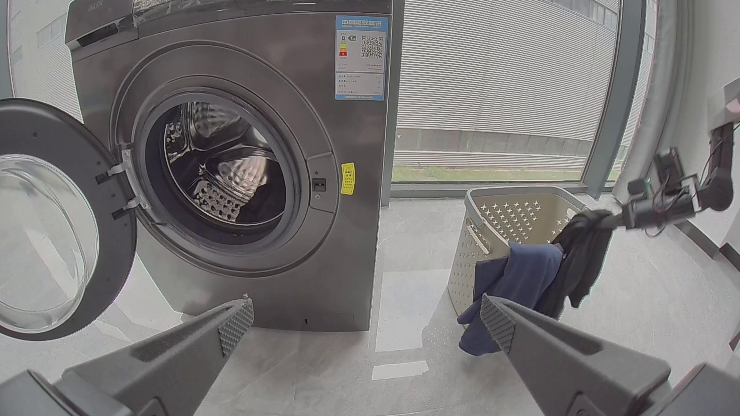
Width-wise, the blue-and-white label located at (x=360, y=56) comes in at 6.7 centimeters.
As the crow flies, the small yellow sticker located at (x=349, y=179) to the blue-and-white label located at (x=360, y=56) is 18.0 centimeters.
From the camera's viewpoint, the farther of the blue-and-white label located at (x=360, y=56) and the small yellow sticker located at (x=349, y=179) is the small yellow sticker.
